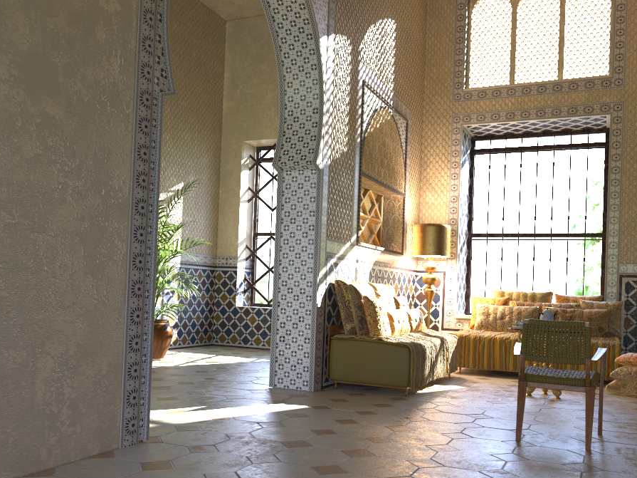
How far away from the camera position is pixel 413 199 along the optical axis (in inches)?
513

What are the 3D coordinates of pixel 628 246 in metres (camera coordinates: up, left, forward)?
(-0.15, -5.78, 11.65)

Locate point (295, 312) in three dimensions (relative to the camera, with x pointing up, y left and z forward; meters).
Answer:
(-1.04, 0.32, 8.86)

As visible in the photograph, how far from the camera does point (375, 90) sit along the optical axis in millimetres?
10867

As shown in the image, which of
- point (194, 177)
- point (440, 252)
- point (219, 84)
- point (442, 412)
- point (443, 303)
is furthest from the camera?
point (219, 84)

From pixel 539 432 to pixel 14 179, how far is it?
5.47m

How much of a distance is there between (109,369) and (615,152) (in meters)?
10.3

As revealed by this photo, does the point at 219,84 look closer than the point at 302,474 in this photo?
No

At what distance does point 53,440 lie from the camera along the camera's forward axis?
464cm

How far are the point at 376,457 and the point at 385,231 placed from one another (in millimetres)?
7188

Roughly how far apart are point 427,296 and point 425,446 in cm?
673

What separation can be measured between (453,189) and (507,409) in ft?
20.5

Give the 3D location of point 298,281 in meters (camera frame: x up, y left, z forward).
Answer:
(-0.61, 0.28, 8.89)

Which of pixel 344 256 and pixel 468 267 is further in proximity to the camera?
pixel 468 267

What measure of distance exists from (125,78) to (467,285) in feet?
32.7

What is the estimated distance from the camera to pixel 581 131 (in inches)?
516

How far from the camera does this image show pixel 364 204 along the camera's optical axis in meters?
11.2

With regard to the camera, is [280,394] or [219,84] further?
[219,84]

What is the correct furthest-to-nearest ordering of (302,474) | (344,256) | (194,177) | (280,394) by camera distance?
(194,177), (344,256), (280,394), (302,474)

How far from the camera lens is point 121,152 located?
5354 mm

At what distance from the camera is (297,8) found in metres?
8.68

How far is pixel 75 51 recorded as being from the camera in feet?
16.2

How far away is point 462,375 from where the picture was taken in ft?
36.4
